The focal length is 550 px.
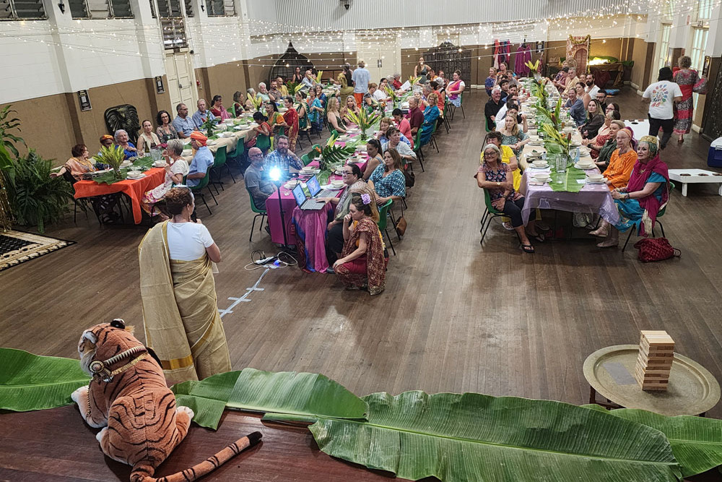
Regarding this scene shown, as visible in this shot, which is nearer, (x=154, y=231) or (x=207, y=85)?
(x=154, y=231)

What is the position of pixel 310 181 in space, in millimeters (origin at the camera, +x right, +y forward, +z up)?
(-522, 5664, 614)

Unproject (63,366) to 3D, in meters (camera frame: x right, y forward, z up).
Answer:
(-1.39, 2.58, -0.59)

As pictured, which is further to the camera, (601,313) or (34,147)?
(34,147)

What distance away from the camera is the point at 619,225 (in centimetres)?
558

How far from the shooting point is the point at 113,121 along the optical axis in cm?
1073

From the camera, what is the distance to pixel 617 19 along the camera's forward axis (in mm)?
17891

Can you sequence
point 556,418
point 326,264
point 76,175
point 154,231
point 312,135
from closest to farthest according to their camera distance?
point 556,418 < point 154,231 < point 326,264 < point 76,175 < point 312,135

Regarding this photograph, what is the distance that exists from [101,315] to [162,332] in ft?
7.03

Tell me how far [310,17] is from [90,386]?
18.4m

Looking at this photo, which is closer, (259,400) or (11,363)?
(259,400)

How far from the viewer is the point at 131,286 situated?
5543mm

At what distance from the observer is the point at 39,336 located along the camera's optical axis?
4695 mm

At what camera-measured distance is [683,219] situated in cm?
646

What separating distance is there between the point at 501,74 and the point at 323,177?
9.14m

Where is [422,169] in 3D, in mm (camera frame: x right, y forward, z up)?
(1046, 9359, 1211)

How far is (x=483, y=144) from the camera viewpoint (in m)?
10.9

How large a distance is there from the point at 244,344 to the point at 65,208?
4576 mm

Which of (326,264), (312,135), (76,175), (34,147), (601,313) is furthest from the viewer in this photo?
(312,135)

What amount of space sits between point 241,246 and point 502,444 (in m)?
5.04

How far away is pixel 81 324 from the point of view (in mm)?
4840

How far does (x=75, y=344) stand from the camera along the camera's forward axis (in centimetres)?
453

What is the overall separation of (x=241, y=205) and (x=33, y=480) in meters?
6.29
